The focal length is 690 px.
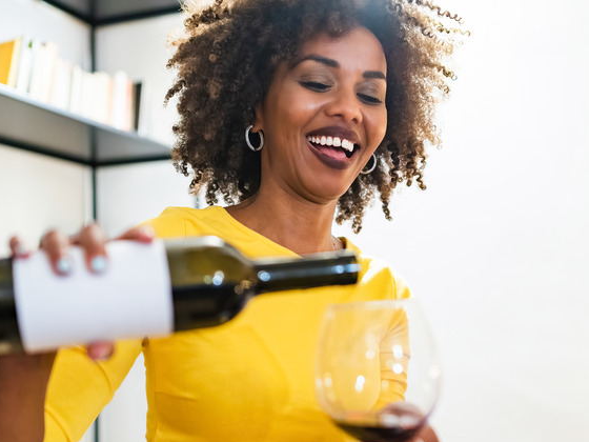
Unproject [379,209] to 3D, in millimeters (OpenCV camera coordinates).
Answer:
(341, -44, 2783)

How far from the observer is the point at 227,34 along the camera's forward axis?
1451mm

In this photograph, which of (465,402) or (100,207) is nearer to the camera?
(465,402)

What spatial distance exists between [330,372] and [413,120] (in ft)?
3.30

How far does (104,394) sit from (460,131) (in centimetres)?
202

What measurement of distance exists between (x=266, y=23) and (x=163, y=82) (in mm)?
1791

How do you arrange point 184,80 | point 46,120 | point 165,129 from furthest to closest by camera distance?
point 165,129, point 46,120, point 184,80

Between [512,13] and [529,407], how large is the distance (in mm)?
1489

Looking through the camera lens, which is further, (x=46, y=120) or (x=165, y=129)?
(x=165, y=129)

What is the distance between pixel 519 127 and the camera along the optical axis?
8.60ft

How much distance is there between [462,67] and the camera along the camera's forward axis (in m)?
2.72

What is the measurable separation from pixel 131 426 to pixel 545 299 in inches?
72.1

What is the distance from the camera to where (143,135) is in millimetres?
2865

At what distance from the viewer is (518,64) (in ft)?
8.67

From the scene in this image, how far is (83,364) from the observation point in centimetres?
98

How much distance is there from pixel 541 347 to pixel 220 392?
1.76 m

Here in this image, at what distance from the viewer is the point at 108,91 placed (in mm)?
2749

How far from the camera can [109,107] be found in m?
2.76

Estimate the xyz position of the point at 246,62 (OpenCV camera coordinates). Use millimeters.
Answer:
(-99, -329, 1442)

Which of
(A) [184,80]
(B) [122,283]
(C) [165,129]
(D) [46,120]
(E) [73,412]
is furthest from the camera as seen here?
(C) [165,129]

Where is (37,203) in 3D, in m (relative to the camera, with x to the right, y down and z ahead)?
(-1.03, -0.07, 2.78)

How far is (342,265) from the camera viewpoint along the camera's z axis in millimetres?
664
